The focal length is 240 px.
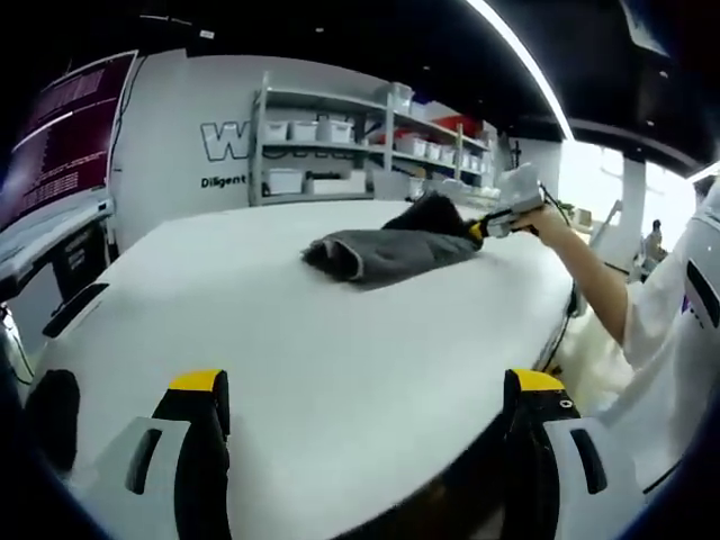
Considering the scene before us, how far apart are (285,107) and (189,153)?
1.238m

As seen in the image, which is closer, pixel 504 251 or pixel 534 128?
pixel 504 251

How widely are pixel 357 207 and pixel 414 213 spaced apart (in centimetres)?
63.7

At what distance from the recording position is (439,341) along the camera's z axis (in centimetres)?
19.1

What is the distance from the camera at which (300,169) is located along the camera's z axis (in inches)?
105.71

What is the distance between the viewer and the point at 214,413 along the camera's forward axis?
64 mm

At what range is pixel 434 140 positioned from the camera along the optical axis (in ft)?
12.605

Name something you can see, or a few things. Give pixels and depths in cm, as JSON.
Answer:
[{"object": "broad white table", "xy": [281, 338], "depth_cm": 18.6}, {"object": "folded dark grey terry towel", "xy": [383, 250], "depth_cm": 31.3}]

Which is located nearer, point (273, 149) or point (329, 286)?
point (329, 286)

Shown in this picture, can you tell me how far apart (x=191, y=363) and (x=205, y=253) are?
0.317m

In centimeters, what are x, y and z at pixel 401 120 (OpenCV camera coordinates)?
(50.2, -210.5, 288.1)

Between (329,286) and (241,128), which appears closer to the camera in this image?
(329,286)

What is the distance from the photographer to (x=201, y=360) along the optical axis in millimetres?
144

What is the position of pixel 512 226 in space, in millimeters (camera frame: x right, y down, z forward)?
(263, -77, 365)

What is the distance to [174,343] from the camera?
153mm

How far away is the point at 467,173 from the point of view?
14.706ft

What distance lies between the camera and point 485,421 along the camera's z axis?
111mm

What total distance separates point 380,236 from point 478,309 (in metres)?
0.171
